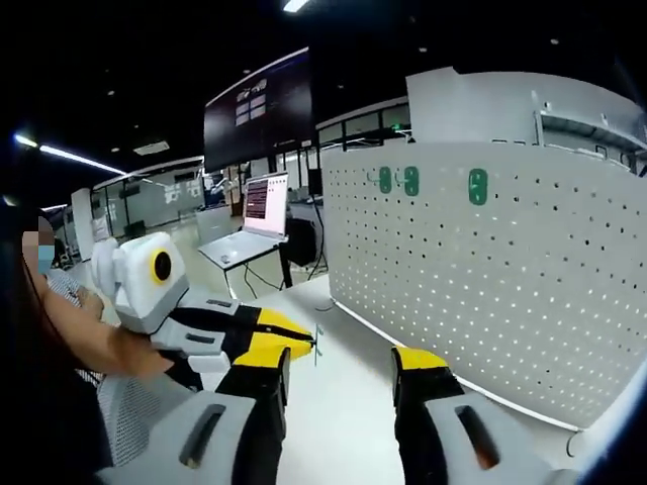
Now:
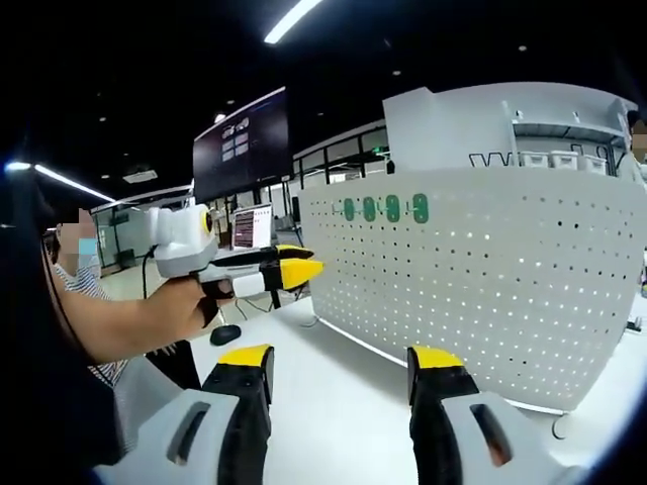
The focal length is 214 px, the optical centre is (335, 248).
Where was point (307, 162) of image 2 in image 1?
[324, 135]
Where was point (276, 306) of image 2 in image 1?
[288, 285]
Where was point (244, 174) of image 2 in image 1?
[259, 140]
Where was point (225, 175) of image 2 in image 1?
[239, 142]
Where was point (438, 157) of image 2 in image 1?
[461, 138]
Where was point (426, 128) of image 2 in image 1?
[450, 108]
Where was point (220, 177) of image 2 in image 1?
[233, 144]
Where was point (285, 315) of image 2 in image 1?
[299, 296]
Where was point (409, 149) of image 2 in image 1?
[431, 126]
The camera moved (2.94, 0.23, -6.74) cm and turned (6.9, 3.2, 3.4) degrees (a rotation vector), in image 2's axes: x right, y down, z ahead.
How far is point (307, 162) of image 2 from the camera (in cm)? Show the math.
Match in image 1: (324, 135)
Lens distortion: too large to triangulate
Depth ≈ 493.5 cm
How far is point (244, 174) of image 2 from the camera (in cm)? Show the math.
Match in image 1: (259, 140)
Lens distortion: too large to triangulate
Depth ≈ 71.0 cm
